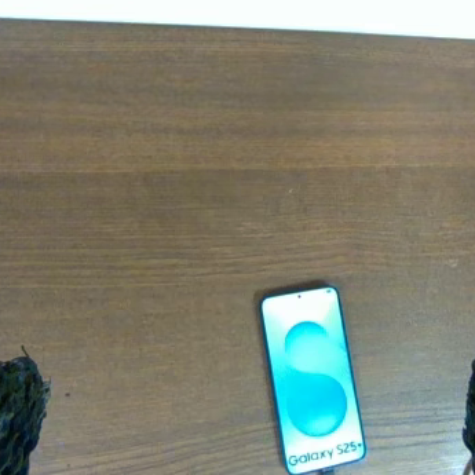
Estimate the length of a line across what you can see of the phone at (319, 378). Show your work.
Physical size ≈ 7.4 cm
Edges: (273, 386), (352, 373)
Size in the image = √((352 − 273)² + (386 − 373)²) = 80 px
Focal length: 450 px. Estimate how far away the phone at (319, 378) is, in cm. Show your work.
Distance from the camera = focal length × physical size / size in the image = 450 × 7.4 / 80 = 41.6 cm
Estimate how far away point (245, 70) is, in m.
0.449
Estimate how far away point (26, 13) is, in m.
0.408
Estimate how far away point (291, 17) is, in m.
0.447
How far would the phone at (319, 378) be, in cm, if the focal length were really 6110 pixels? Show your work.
Distance from the camera = focal length × physical size / size in the image = 6110 × 7.4 / 80 = 565.2 cm
